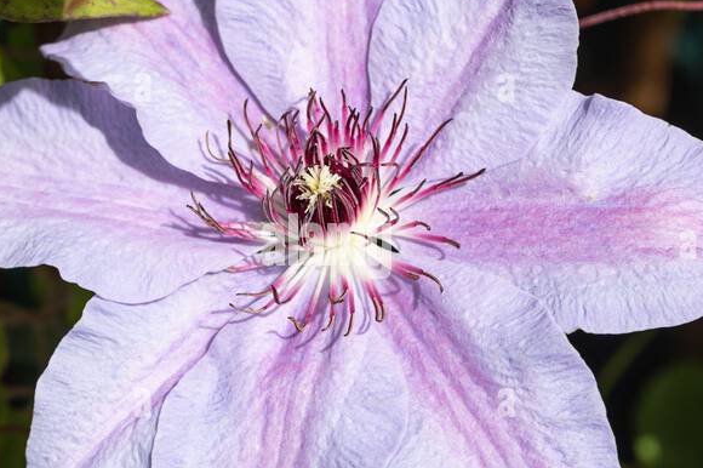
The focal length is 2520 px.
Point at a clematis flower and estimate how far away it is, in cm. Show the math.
Position in the image: (341, 246)
Opposite edges: (11, 84), (610, 435)
Apparent size = sqrt((610 - 11)^2 + (435 - 84)^2) = 694 px
Real size: about 10.9 cm
Distance from the camera = focal length * real size / apparent size = 2520 * 10.9 / 694 = 39.6 cm
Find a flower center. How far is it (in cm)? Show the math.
Position in the image: (333, 211)
Opposite edges: (318, 325), (344, 96)
Apparent size = sqrt((344 - 318)^2 + (325 - 96)^2) = 230 px
Real size: about 3.7 cm
Distance from the camera = focal length * real size / apparent size = 2520 * 3.7 / 230 = 40.5 cm
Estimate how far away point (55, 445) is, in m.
0.387
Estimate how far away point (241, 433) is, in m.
0.388
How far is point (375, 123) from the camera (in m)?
0.406
